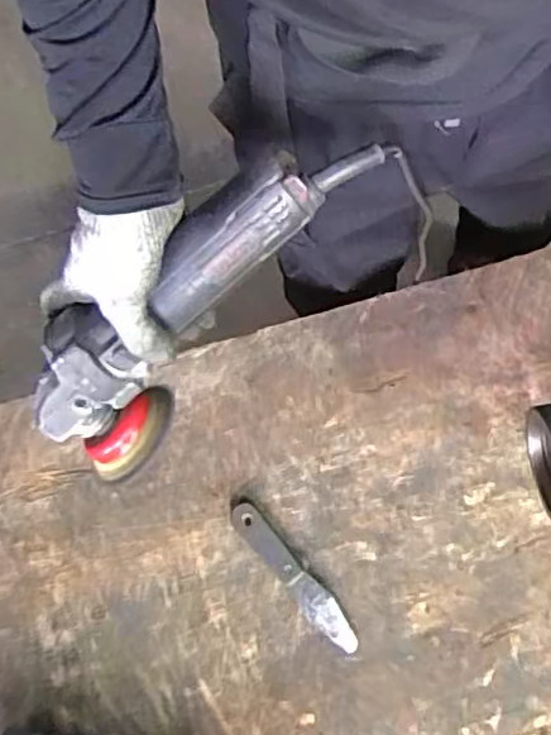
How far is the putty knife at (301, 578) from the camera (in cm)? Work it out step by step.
Opposite edges: (231, 503), (357, 652)
Actual span across the view ~ 19.9 cm
Span in pixels = sqrt((357 - 231)**2 + (652 - 503)**2) = 195 px
Focal length ~ 750 px
Depth = focal length * actual span / span in pixels = 750 * 19.9 / 195 = 76.5 cm
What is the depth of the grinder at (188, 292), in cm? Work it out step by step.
Opposite edges: (87, 458), (397, 148)
Actual span across the view ~ 31.1 cm
Span in pixels = sqrt((397 - 87)**2 + (458 - 148)**2) = 438 px
Depth = focal length * actual span / span in pixels = 750 * 31.1 / 438 = 53.3 cm
